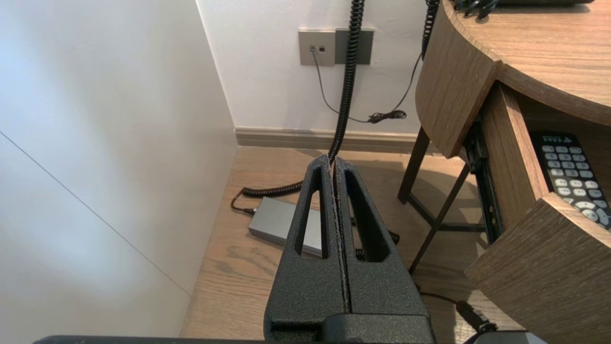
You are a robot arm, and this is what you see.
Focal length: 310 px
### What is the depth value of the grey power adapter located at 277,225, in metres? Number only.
0.796

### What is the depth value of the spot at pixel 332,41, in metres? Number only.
0.729

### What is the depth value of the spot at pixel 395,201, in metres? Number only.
0.896

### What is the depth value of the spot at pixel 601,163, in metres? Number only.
0.342

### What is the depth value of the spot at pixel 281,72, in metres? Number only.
0.819

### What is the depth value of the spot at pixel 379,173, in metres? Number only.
0.963

